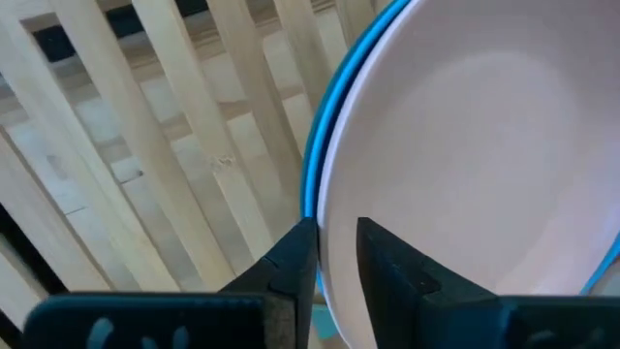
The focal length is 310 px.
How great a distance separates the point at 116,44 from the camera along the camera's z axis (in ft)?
0.403

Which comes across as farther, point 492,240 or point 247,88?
point 492,240

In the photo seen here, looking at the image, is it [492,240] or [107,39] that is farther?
[492,240]

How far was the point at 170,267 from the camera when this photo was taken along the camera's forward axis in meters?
0.155

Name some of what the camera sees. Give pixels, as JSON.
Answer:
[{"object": "blue plate", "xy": [312, 165]}]

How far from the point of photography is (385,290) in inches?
3.02

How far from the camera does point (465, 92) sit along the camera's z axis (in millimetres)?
139

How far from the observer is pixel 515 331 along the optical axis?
37 mm

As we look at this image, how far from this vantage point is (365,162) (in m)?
0.124

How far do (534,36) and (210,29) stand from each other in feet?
0.458

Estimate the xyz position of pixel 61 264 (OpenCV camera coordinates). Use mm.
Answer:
(-114, 39, 141)

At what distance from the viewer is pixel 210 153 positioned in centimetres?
14.4

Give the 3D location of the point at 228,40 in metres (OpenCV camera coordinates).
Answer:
(-0.036, -0.059, 0.134)

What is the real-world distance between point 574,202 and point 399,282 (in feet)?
0.578

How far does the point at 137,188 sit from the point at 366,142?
0.104 meters

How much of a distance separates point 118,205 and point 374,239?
0.385 feet

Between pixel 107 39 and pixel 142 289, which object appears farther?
pixel 142 289

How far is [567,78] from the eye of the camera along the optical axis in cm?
15.3
